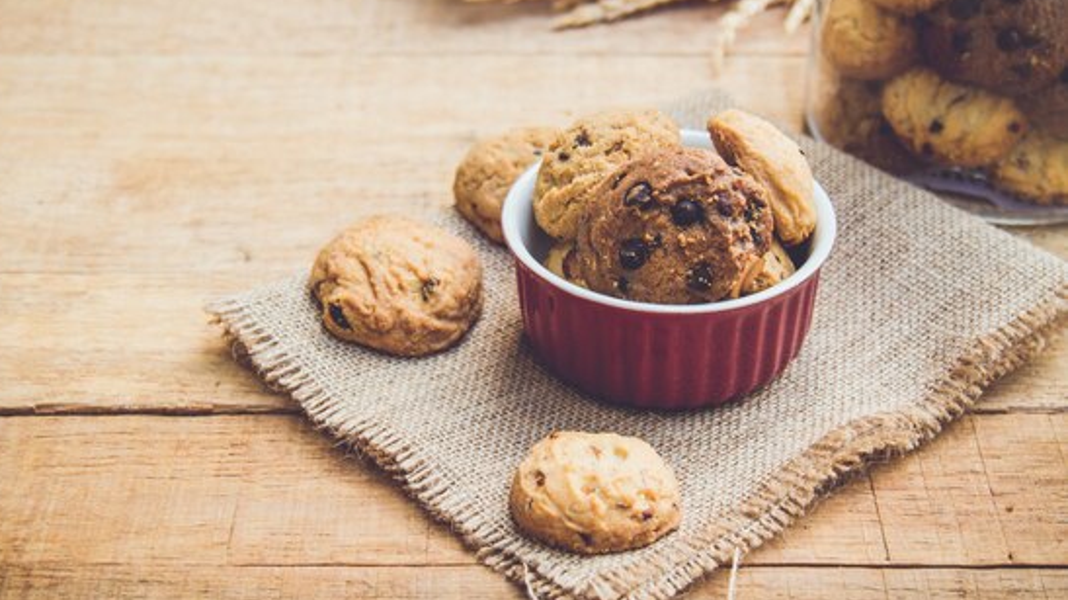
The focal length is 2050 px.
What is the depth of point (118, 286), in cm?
63.9
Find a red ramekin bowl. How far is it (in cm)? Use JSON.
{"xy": [660, 333], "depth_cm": 54.1}
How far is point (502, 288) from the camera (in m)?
0.61
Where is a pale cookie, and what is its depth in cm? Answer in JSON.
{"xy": [397, 286], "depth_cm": 58.2}
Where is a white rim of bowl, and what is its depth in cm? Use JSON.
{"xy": [670, 309], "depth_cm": 53.2}
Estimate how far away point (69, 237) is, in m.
0.67
